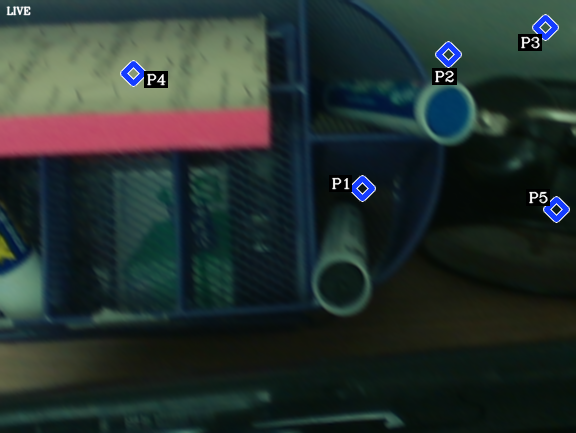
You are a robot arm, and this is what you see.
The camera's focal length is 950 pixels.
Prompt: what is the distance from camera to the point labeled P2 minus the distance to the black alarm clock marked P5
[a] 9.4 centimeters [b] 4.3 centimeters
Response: [a] 9.4 centimeters

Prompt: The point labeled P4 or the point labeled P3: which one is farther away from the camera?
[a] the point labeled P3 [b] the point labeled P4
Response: [a] the point labeled P3

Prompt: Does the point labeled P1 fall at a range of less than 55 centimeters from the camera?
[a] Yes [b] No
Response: [a] Yes

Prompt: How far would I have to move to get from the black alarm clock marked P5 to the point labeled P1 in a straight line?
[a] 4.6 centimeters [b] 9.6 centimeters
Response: [b] 9.6 centimeters

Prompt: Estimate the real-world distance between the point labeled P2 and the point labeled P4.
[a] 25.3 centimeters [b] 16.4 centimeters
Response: [b] 16.4 centimeters

